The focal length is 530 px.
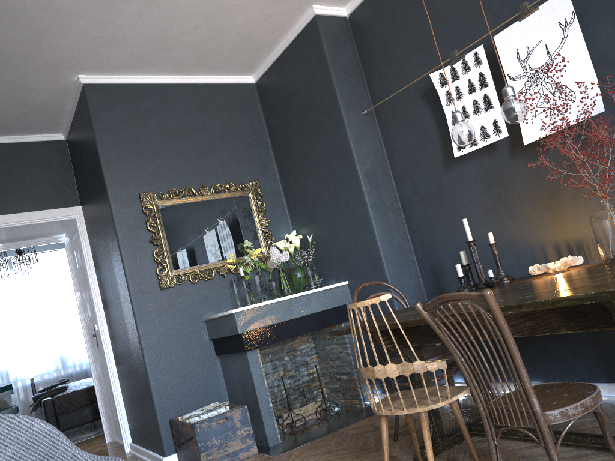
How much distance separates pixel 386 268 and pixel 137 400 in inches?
88.8

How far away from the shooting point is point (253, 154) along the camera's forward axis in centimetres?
473

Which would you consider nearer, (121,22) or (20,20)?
(20,20)

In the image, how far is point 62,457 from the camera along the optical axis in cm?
175

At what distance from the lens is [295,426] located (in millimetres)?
3905

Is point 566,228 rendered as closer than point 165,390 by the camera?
Yes

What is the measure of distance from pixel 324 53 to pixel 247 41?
0.68 meters

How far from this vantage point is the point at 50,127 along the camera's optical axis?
4.84 meters

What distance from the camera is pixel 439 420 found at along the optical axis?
2725mm

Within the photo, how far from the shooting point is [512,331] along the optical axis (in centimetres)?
210

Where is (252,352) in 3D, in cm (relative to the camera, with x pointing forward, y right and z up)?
(372, -38, -79)

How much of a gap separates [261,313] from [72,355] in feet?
20.6

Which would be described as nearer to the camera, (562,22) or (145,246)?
(562,22)

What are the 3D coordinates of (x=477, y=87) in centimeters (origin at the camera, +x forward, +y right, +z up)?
(313, 100, 89)

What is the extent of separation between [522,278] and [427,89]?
142 cm

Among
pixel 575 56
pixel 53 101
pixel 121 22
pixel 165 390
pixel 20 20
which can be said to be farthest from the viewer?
pixel 53 101

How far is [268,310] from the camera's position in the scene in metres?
3.79

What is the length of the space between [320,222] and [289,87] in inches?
45.4

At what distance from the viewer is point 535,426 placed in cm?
161

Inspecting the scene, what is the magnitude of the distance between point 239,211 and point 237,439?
1859 mm

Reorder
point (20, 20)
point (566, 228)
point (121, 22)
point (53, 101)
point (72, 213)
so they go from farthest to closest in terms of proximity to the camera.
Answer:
point (72, 213) → point (53, 101) → point (121, 22) → point (20, 20) → point (566, 228)

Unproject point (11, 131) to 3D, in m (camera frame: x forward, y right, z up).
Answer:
(4.71, -2.62, 0.96)

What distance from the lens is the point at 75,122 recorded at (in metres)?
4.60
